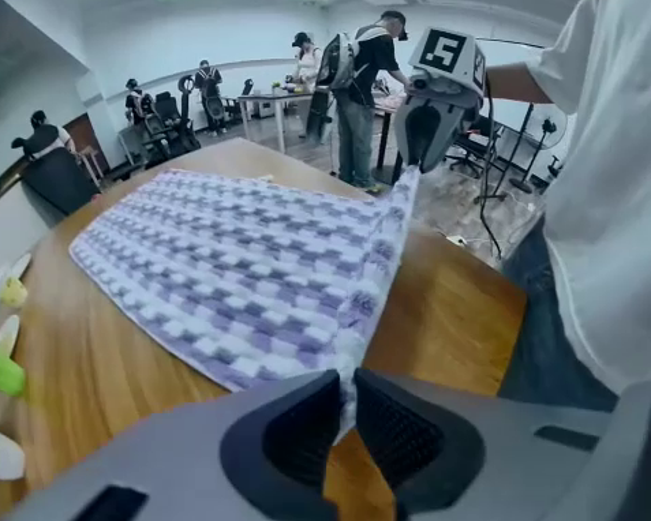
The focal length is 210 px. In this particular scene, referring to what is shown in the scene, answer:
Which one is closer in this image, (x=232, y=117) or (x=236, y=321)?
(x=236, y=321)

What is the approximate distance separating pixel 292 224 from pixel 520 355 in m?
0.373

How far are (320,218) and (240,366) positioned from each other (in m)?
0.243

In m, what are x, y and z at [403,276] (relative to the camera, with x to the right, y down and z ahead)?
(0.102, 0.020, 0.257)

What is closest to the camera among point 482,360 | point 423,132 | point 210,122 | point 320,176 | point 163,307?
point 482,360

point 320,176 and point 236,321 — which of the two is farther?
point 320,176

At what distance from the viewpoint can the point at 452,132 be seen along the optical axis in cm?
22.3

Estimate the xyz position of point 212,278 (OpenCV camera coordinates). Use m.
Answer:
(-0.144, 0.022, 0.244)

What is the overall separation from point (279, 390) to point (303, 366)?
0.361ft

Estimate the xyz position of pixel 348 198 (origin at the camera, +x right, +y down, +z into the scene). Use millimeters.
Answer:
(44, -121, 387)

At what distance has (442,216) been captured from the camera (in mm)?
1790

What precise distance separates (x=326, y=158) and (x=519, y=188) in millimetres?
3204

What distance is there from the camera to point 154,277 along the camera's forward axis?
9.59 inches

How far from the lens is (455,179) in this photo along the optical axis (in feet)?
7.969

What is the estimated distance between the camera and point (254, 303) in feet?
0.743

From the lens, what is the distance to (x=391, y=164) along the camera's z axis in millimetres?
2428

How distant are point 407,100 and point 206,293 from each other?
1.256 ft

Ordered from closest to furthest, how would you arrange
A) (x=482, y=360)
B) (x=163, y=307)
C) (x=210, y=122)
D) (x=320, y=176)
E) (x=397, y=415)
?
1. (x=397, y=415)
2. (x=482, y=360)
3. (x=163, y=307)
4. (x=320, y=176)
5. (x=210, y=122)

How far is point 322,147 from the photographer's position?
295.4cm

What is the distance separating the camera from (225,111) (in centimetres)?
379.5

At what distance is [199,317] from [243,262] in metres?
0.089

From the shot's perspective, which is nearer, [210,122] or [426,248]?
[426,248]

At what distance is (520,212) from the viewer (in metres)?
1.967
